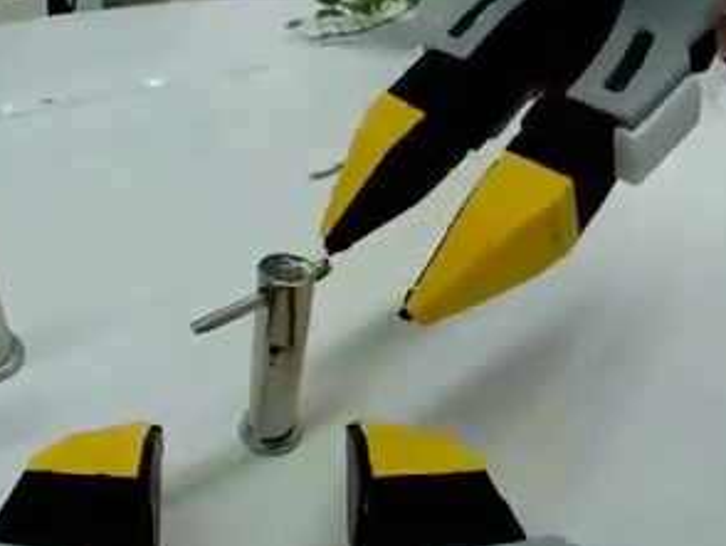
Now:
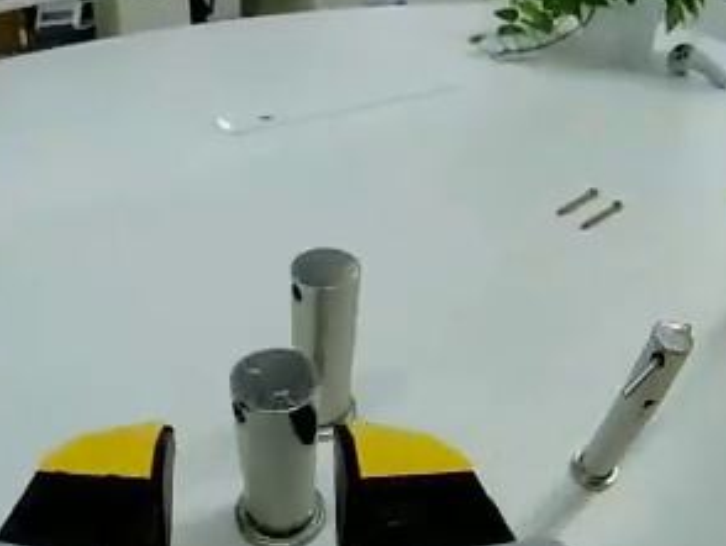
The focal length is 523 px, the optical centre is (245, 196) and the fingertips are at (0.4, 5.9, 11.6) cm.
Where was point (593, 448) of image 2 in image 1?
[253, 406]
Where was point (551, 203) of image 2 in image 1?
[311, 169]
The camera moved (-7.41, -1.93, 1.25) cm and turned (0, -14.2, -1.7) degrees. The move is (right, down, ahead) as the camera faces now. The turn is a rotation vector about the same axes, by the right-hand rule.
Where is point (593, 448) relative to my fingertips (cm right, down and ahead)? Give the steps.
Same point in image 1: (253, 406)
Lens distortion: too large to triangulate
Depth ≈ 12.3 cm
Right of the camera ≈ 10.9 cm
Down from the camera ≈ 7.9 cm
From the fingertips = (right, down, depth) - fingertips = (10.9, 7.9, 12.3) - (0.4, 5.9, 11.6) = (10.5, 2.0, 0.7) cm
Between the fingers? no
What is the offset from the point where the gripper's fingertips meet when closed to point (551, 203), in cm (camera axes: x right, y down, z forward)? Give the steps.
Same point in image 1: (311, 169)
Lens distortion: too large to triangulate
Depth ≈ 29.3 cm
Right of the camera ≈ 19.5 cm
Down from the camera ≈ 0.5 cm
From the fingertips = (right, down, depth) - fingertips = (19.5, 0.5, 29.3) - (0.4, 5.9, 11.6) = (19.1, -5.4, 17.7) cm
Between the fingers? no
